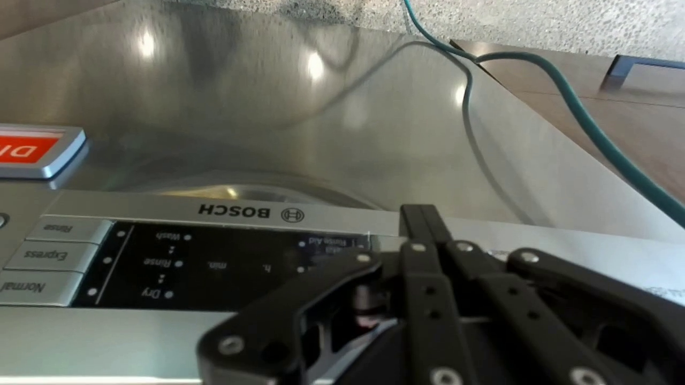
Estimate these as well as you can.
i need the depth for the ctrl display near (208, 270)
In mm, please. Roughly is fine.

About 168 millimeters

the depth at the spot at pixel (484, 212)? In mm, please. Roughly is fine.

About 265 millimeters

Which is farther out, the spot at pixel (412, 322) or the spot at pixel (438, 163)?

The spot at pixel (438, 163)

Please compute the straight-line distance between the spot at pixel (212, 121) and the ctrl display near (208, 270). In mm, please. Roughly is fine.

About 187 millimeters

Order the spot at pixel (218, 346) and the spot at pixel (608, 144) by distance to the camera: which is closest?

The spot at pixel (218, 346)

